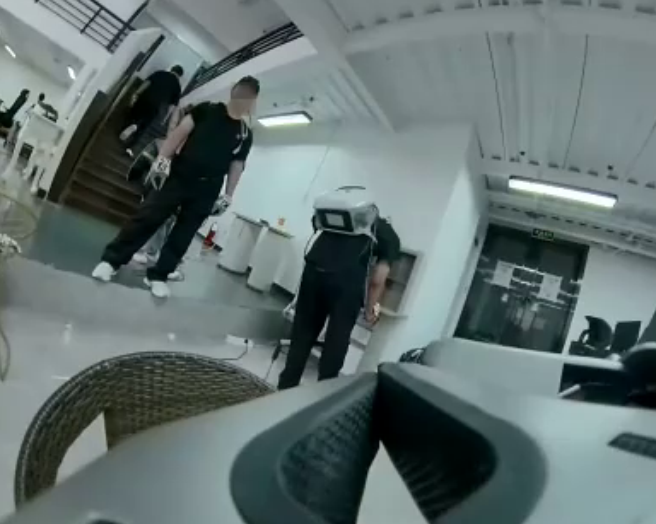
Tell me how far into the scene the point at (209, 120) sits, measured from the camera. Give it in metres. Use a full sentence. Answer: The point at (209, 120) lies at roughly 1.38 m from the camera.
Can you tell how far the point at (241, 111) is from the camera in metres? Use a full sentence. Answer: In this image, the depth of the point at (241, 111) is roughly 1.45 m.
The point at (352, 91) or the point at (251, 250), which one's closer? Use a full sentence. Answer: The nearer to the camera, of the point at (251, 250) and the point at (352, 91), is the point at (352, 91).
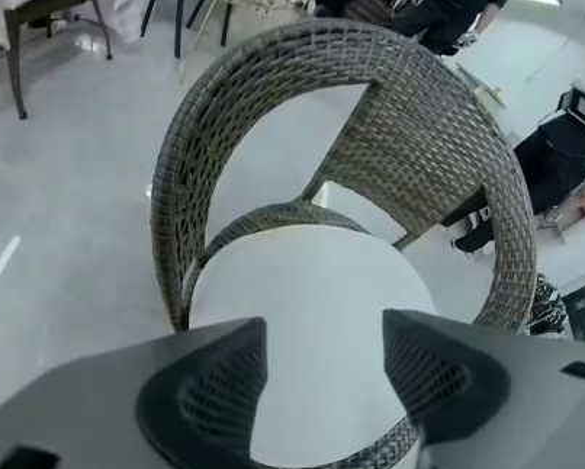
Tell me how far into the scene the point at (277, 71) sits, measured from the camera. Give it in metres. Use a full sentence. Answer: The point at (277, 71) lies at roughly 0.16 m from the camera.
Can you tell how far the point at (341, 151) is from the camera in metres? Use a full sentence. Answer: In this image, the depth of the point at (341, 151) is roughly 0.29 m.
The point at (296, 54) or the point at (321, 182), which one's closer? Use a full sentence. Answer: The nearer to the camera, of the point at (321, 182) and the point at (296, 54), is the point at (296, 54).
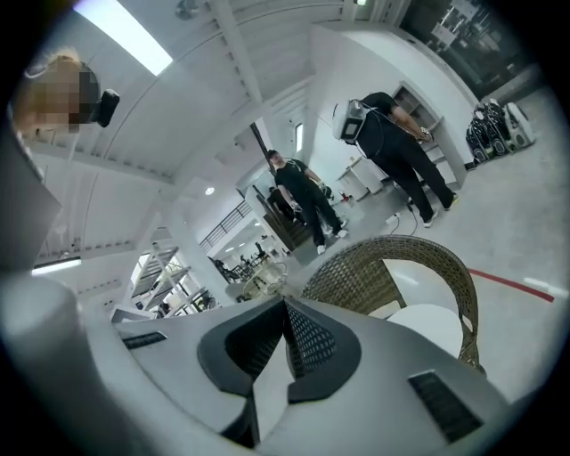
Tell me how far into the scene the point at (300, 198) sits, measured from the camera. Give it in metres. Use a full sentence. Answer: The point at (300, 198) lies at roughly 1.62 m from the camera.
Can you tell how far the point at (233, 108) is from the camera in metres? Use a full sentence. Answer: In this image, the depth of the point at (233, 108) is roughly 1.48 m.
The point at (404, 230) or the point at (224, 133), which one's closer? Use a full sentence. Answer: The nearer to the camera, of the point at (224, 133) and the point at (404, 230), is the point at (404, 230).
